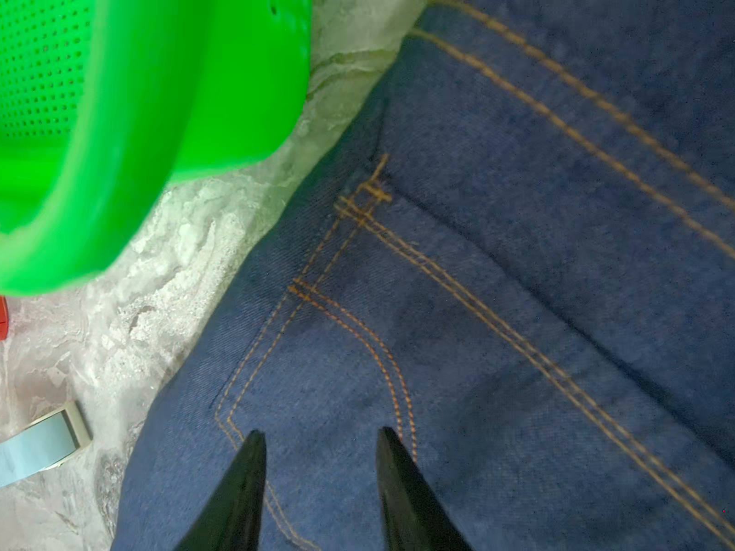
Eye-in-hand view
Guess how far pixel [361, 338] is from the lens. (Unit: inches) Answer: 4.5 inches
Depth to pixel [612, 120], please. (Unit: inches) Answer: 3.2 inches
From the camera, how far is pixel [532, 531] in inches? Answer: 4.1 inches
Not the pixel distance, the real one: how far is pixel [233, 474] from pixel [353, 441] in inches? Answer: 2.6 inches
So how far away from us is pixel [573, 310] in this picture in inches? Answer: 3.8 inches
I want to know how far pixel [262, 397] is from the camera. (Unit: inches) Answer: 5.3 inches
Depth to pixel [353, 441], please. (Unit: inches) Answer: 5.1 inches
